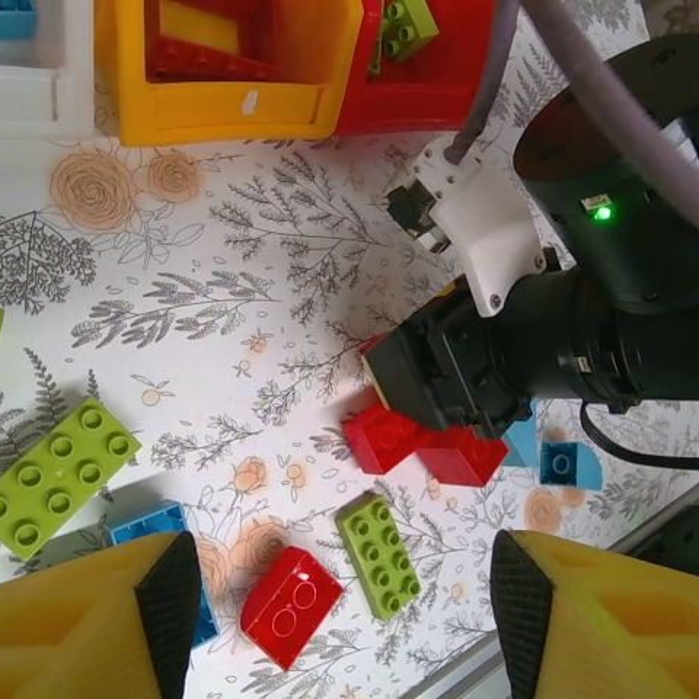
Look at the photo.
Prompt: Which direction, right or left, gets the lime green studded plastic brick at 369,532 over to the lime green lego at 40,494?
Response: left

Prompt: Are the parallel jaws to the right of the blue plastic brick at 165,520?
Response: yep

